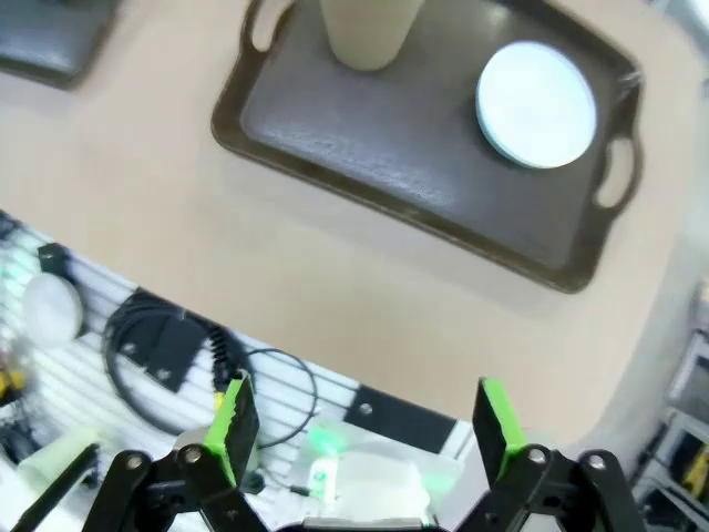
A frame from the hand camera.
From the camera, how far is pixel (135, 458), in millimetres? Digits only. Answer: 86
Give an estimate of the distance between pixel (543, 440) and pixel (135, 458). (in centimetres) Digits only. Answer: 44.3
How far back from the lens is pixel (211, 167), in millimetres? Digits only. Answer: 357
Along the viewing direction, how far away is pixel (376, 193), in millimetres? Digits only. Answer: 357
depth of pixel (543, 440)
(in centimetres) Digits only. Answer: 40.3
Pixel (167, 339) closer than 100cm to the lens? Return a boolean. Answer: True
